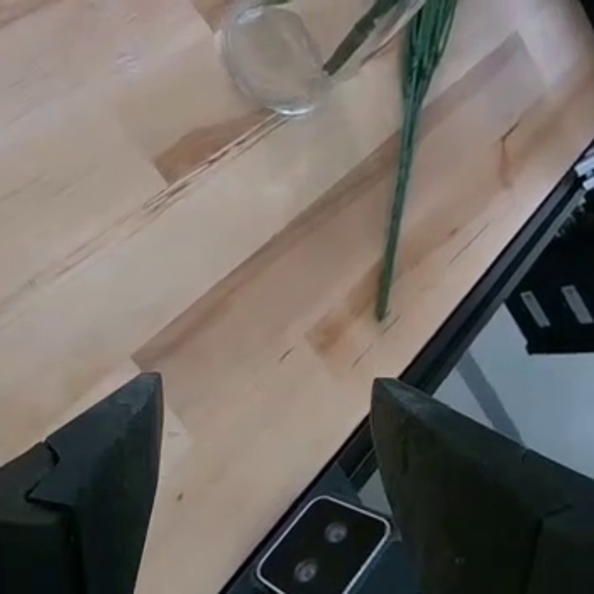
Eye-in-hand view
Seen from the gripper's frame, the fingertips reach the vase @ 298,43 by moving 0.025 meters to the right, 0.086 meters up and 0.196 meters forward.
